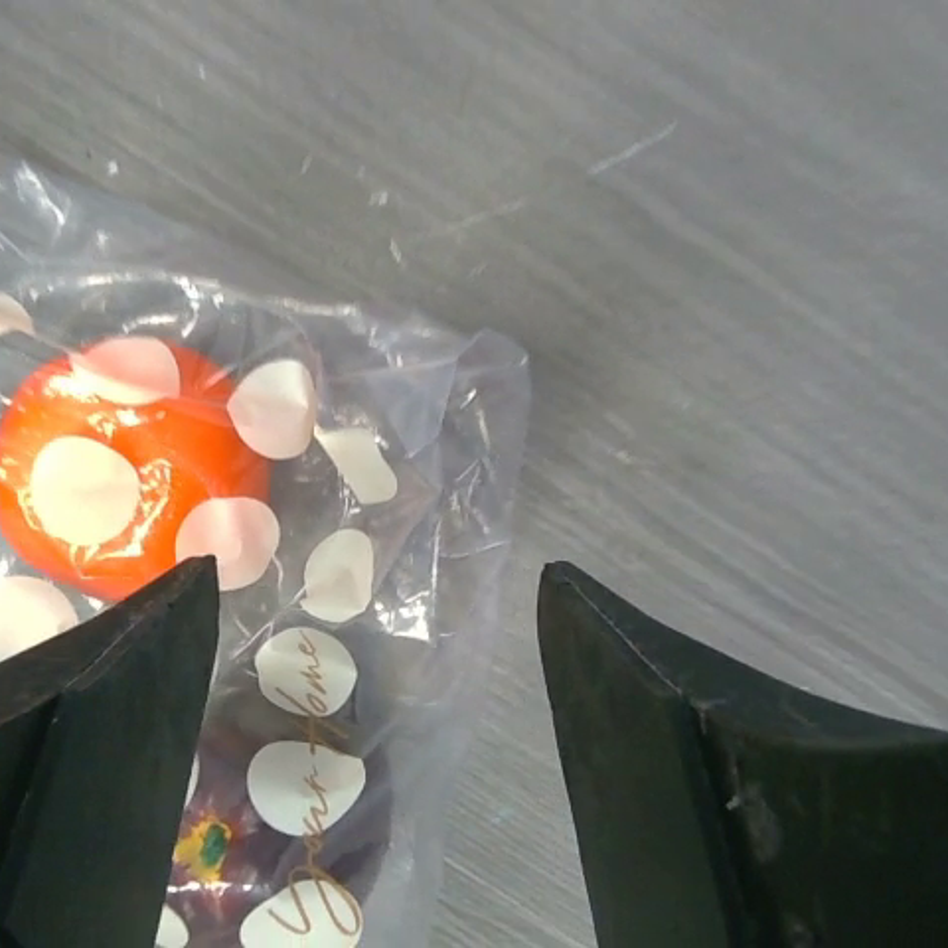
What's the horizontal offset of the bag at <44, 395> from the tool tip in this view?
[A] right 8.6 centimeters [B] left 8.6 centimeters
=> B
how far do the fingers have to go forward to get to the bag at <44, 395>
[A] 11.8 centimeters [B] 6.2 centimeters [C] 22.2 centimeters
=> B
